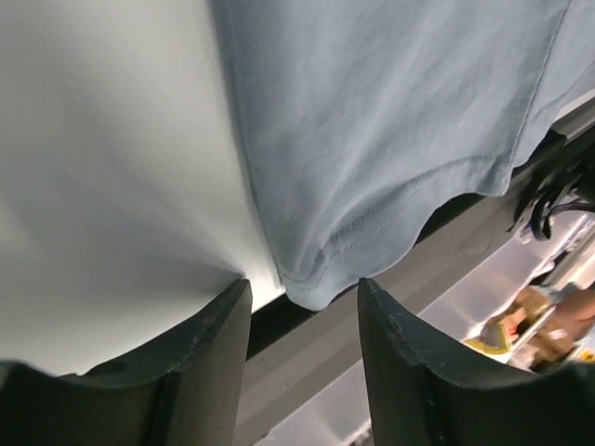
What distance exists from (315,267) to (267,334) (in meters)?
0.057

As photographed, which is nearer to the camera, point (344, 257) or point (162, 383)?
point (162, 383)

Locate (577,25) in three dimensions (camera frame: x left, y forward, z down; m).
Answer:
(-0.109, 0.164, -0.077)

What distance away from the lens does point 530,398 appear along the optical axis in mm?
41

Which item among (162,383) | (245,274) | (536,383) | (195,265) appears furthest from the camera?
(245,274)

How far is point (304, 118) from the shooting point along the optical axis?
0.345ft

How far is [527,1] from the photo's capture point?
5.31 inches

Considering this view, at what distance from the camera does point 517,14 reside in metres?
0.136

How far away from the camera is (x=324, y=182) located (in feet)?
0.413

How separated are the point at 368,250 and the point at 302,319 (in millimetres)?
57

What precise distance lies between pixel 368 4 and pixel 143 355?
3.44 inches

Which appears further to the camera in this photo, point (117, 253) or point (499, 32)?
point (499, 32)

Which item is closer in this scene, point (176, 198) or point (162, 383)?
point (162, 383)

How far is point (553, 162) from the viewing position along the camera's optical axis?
0.994 ft

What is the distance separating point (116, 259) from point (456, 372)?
7.8 cm

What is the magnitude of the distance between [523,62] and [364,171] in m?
0.077

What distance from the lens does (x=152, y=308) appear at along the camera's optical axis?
4.81 inches

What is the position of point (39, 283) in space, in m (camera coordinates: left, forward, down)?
(0.055, 0.091, 0.013)

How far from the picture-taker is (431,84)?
0.438 feet

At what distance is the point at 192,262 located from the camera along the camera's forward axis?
0.120 m

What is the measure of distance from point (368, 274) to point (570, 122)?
224mm

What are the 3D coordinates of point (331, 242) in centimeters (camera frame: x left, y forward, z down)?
(-1.3, 15.5, 0.7)

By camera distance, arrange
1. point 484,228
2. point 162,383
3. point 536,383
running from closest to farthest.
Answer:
point 536,383 → point 162,383 → point 484,228
